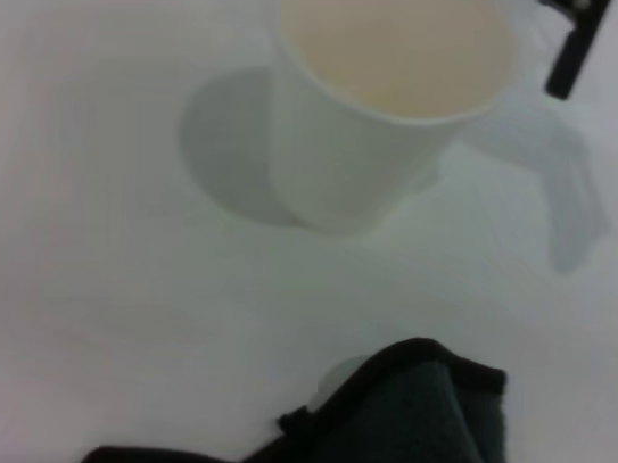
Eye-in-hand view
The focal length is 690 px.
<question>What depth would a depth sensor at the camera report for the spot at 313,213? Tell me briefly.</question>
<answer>Around 0.241 metres.</answer>
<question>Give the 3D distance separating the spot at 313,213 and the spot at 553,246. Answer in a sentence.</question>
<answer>That's roughly 0.098 metres.</answer>
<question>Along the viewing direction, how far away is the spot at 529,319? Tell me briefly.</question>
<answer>0.251 metres or so.</answer>
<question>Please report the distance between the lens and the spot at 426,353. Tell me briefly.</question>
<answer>Roughly 0.231 metres.</answer>
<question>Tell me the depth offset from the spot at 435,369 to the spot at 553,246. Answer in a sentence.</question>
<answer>Depth difference is 0.044 metres.</answer>
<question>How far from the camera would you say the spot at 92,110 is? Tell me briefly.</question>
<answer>Depth: 0.248 metres.</answer>
